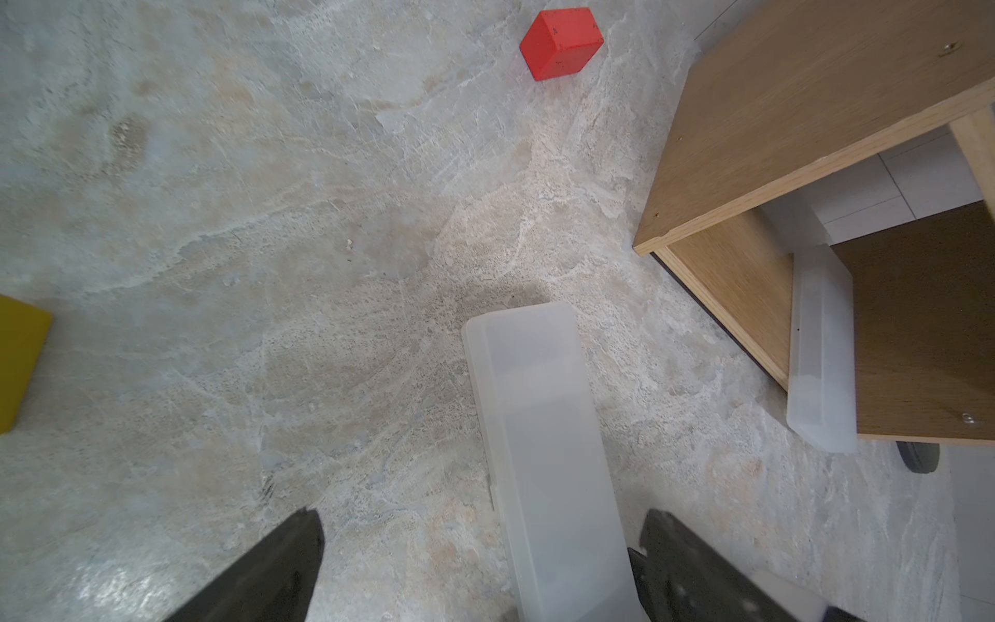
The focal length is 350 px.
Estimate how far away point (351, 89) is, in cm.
19.6
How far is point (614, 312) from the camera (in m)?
0.265
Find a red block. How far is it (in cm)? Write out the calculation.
Position in the image: (561, 42)
Endpoints: (524, 57), (596, 24)
Size in pixels = √((596 - 524)² + (57 - 24)²) = 79 px
Physical size ≈ 6.1 cm
Distance from the camera = focal length · physical size / size in pixels = 350 · 6.1 / 79 = 27.0 cm
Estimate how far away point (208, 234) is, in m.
0.154
